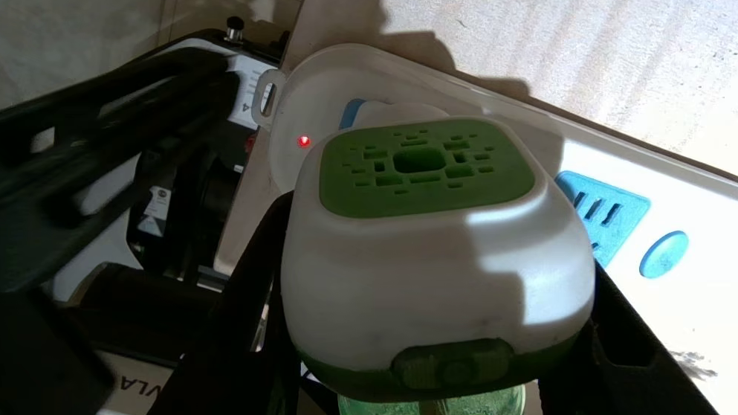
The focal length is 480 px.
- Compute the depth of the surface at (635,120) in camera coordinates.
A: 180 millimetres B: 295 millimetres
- A
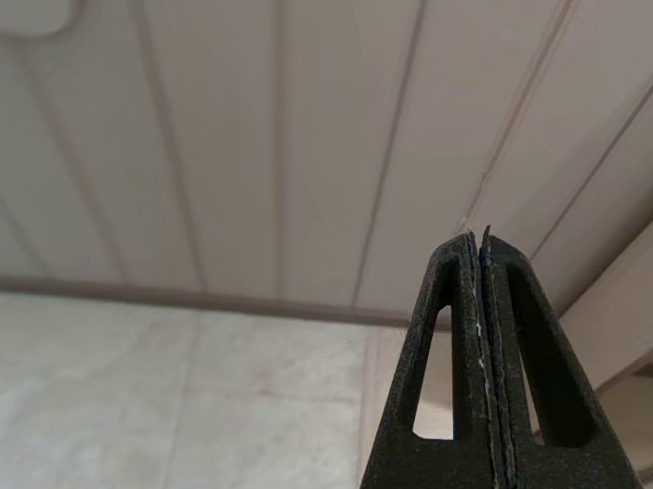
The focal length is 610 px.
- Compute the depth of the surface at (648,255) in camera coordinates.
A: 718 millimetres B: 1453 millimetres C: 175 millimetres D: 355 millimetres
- A
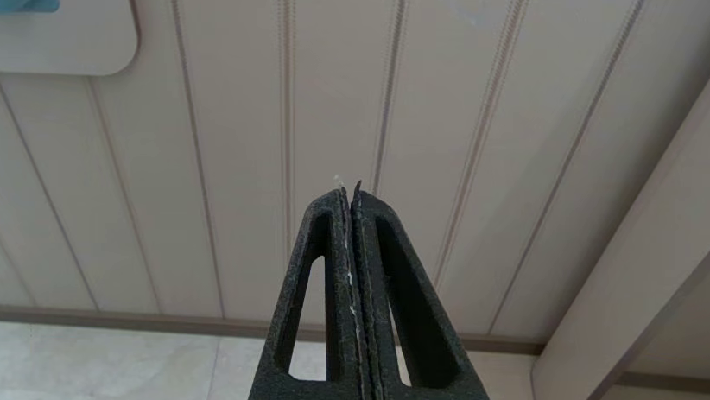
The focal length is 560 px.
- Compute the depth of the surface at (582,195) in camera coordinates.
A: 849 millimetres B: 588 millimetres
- A
